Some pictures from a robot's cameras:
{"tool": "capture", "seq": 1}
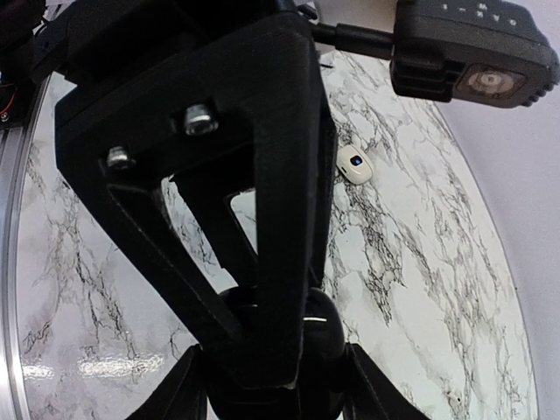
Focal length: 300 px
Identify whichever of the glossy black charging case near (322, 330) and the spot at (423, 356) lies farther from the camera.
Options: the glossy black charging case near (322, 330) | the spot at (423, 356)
the spot at (423, 356)
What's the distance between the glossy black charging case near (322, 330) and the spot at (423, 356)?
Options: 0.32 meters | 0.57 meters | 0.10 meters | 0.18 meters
0.32 meters
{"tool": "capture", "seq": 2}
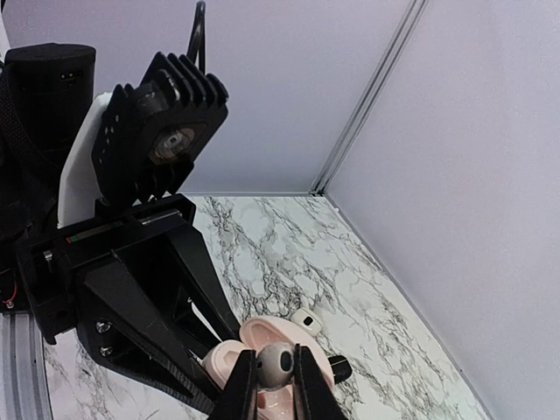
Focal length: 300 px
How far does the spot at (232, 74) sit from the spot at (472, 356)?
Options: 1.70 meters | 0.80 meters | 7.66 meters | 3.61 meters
0.80 meters
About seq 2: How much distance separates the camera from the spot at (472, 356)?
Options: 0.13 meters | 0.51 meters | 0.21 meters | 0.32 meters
0.51 meters
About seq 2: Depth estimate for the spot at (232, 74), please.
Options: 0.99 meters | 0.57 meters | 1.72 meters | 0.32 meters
0.57 meters
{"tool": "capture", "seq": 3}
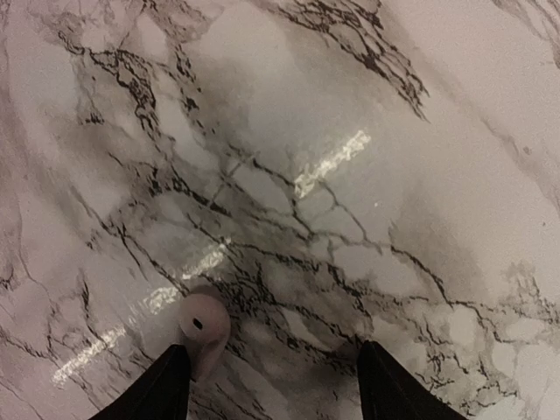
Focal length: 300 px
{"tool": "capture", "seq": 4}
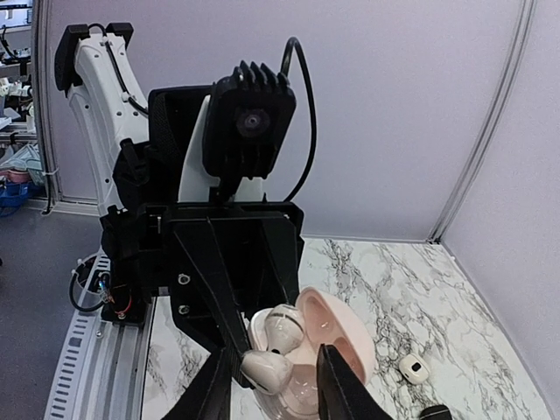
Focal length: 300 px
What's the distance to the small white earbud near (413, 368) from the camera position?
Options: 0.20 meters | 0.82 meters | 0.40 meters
0.40 meters
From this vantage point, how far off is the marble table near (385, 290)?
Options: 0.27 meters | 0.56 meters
0.56 meters
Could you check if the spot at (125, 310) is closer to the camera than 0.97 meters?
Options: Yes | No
Yes
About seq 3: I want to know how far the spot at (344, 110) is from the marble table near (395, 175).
0.03 meters
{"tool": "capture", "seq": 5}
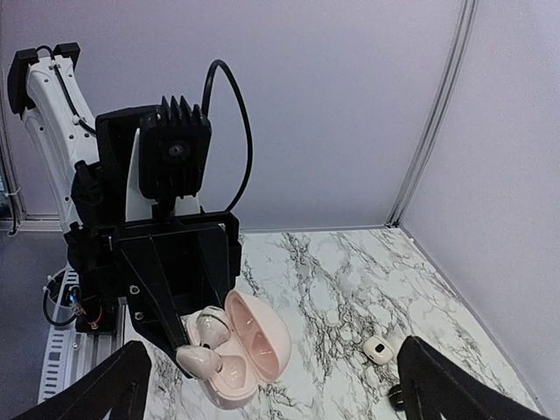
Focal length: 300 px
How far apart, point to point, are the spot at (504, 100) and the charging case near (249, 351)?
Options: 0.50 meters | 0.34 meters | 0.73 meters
0.73 meters
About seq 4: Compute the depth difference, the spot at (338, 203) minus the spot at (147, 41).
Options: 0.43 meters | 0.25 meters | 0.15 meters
0.25 meters
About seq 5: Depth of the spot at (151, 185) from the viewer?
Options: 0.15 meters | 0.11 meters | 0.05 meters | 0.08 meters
0.15 meters
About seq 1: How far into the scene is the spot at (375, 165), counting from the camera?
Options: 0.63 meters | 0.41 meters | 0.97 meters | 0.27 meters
0.41 meters
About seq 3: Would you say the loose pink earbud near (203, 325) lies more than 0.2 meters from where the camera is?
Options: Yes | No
No
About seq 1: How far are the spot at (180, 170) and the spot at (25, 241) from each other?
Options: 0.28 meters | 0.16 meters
0.28 meters
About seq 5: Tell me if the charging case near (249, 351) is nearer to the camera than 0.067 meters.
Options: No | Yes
No
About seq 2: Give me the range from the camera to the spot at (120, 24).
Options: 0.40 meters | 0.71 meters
0.40 meters
